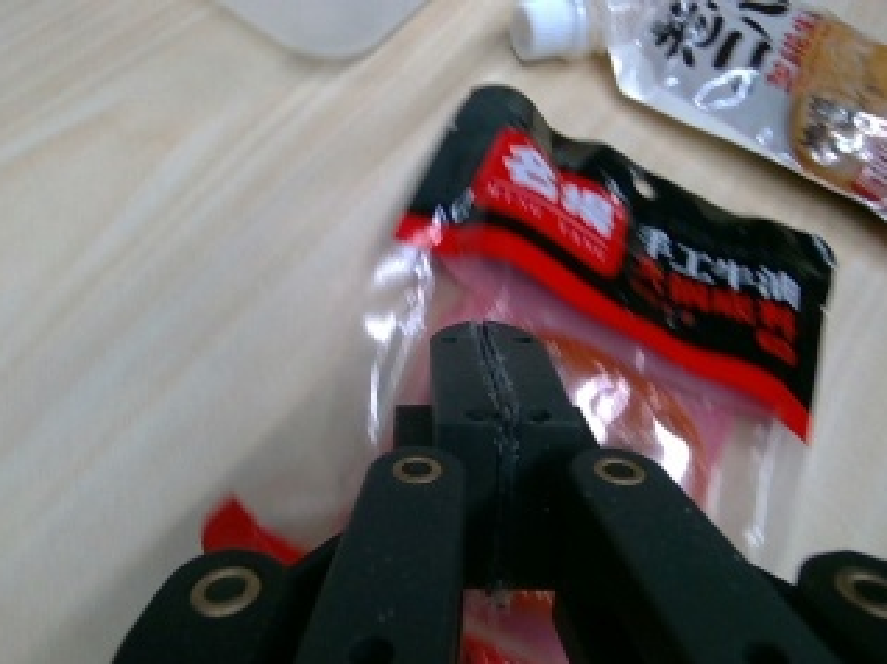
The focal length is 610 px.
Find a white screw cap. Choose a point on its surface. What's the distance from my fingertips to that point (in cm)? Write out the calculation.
Where the fingertips would meet: at (478, 375), depth ≈ 11.4 cm
White screw cap: at (556, 40), depth ≈ 18.7 cm
Ahead = object depth - fingertip depth = 18.7 - 11.4 = 7.3 cm
Right of the fingertips ≈ 3.0 cm
Down from the fingertips ≈ -9.9 cm
Distance = sqrt(ahead^2 + right^2 + down^2) = sqrt(7.3^2 + 3.0^2 + (-9.9)^2) = 12.7 cm
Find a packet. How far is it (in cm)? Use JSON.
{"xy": [757, 71], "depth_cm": 18.4}
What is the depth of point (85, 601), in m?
0.120
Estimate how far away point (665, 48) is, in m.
0.188
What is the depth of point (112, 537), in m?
0.125
